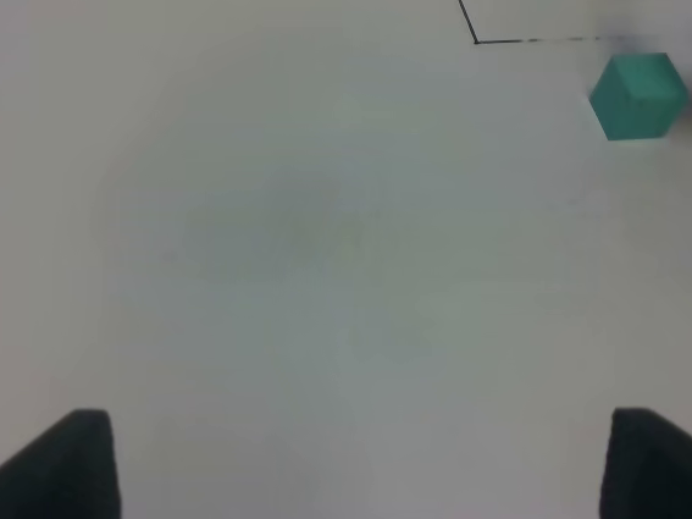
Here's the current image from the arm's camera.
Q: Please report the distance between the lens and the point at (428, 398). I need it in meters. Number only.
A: 0.373
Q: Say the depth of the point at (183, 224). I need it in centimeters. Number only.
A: 41.9
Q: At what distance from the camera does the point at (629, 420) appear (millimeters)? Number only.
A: 110
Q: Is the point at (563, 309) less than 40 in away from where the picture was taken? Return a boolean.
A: True
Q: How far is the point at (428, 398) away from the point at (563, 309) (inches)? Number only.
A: 3.9
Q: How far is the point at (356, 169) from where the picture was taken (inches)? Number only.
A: 18.0
